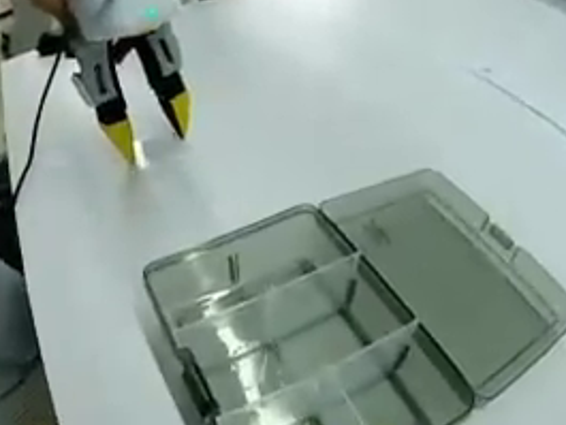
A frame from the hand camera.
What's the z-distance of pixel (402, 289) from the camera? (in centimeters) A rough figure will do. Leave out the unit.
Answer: 27
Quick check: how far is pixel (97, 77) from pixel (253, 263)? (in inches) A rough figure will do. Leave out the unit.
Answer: 8
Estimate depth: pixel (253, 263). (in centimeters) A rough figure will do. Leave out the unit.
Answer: 29
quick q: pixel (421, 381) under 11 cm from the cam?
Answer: no
